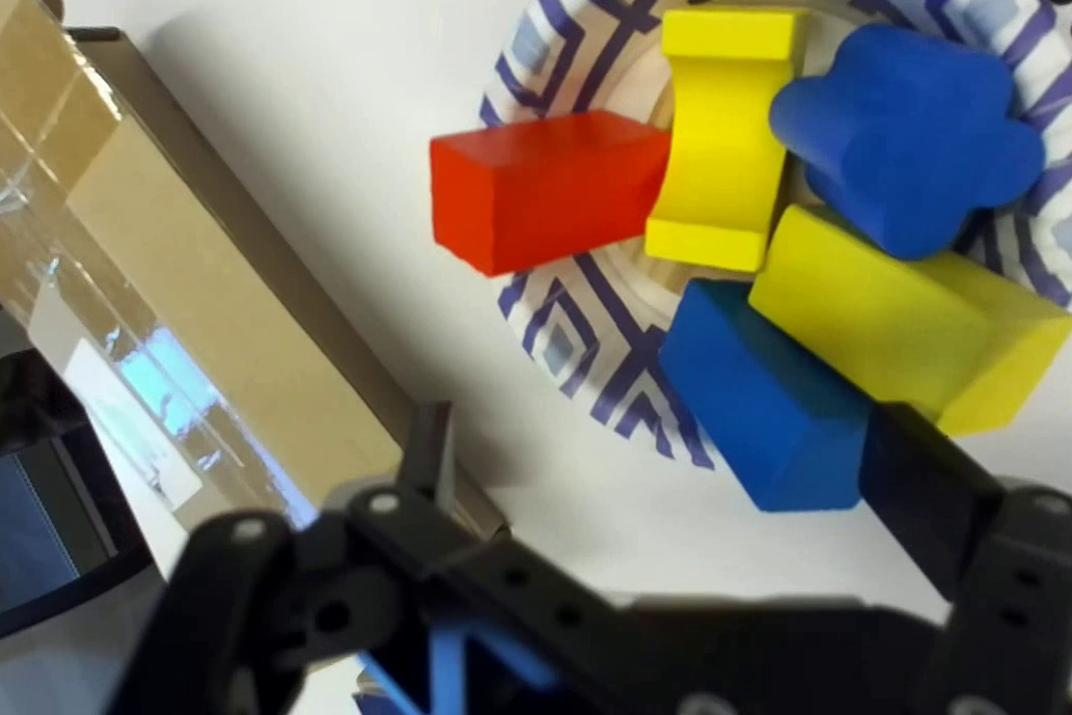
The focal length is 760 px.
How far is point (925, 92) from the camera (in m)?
0.142
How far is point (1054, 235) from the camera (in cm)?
15.3
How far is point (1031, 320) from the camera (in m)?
0.146
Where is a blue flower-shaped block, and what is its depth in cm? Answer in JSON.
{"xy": [913, 147], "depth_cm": 14.5}
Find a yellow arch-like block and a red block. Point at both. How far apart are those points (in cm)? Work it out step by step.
Yellow arch-like block: at (734, 47), depth ≈ 17.0 cm
Red block: at (544, 184), depth ≈ 18.1 cm
Offset in the image plane ≈ 5.0 cm
Depth offset = 18.1 - 17.0 = 1.1 cm
Distance = sqrt(offset in the image plane^2 + depth offset^2) = sqrt(5.0^2 + 1.1^2) = 5.1 cm
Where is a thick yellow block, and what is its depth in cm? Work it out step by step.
Location: (936, 334)
Edges: (867, 392), (936, 256)
Span in the image = sqrt((936 - 867)^2 + (392 - 256)^2) = 153 px
True span ≈ 3.2 cm
Depth = focal length * true span / span in the image = 760 * 3.2 / 153 = 15.9 cm
